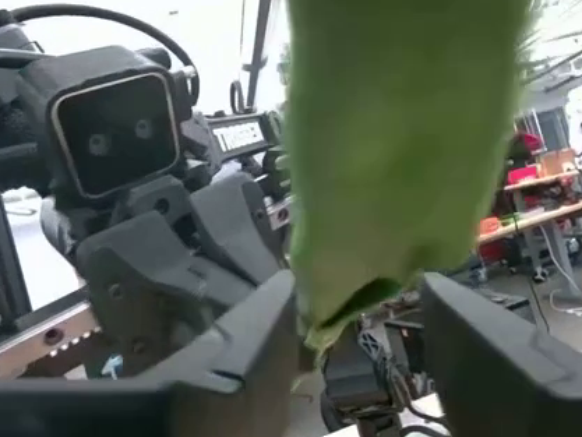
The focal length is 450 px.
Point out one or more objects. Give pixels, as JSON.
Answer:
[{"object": "broad leaf", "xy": [404, 123]}]

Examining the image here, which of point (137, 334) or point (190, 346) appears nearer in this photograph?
point (190, 346)

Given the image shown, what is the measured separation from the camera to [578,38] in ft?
15.337

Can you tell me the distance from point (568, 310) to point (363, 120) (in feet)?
12.300

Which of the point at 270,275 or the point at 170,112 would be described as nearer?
the point at 270,275

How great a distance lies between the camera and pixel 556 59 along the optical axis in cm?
475.4

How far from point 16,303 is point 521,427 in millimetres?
548

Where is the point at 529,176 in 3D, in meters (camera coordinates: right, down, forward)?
(2.165, -0.379, 3.946)

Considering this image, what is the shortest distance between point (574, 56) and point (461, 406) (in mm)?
5874

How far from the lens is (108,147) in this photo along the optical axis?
0.565 ft

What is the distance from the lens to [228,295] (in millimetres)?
135

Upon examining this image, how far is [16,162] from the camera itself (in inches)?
7.99

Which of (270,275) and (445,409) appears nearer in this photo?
(445,409)

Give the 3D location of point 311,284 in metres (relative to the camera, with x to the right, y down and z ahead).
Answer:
(0.005, 0.014, 0.096)

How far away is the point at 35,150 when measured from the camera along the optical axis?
20.4cm

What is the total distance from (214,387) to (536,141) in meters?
5.333

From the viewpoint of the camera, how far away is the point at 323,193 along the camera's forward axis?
0.266 ft

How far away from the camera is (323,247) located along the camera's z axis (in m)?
0.090
